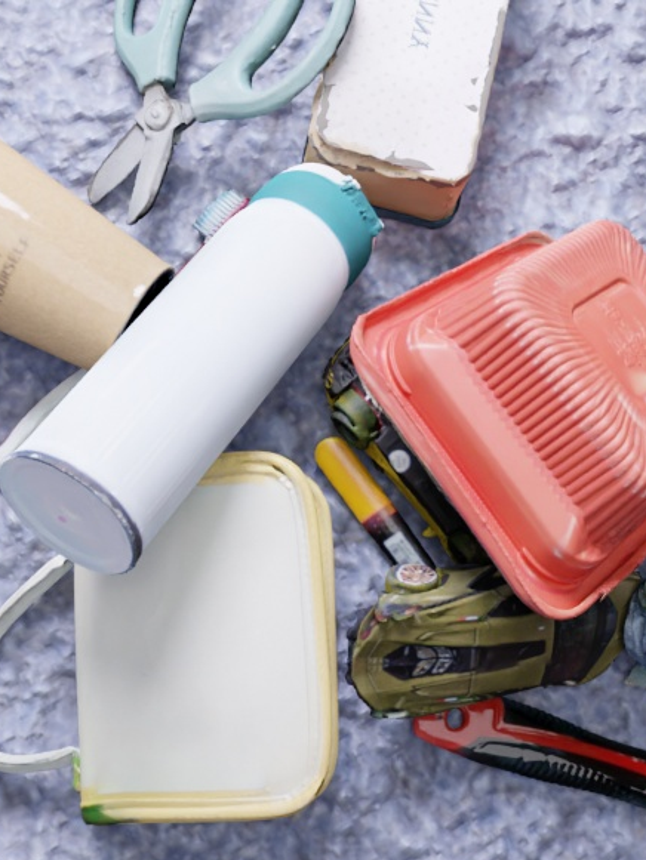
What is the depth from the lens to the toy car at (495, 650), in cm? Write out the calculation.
Edge pixels: (350, 644), (622, 639)
True span across the line of sight ≈ 12.8 cm
Span in the image = √((622 - 350)² + (644 - 639)²) = 272 px
Focal length ≈ 1360 px
Distance from the camera = focal length · true span / span in the image = 1360 · 12.8 / 272 = 64.0 cm
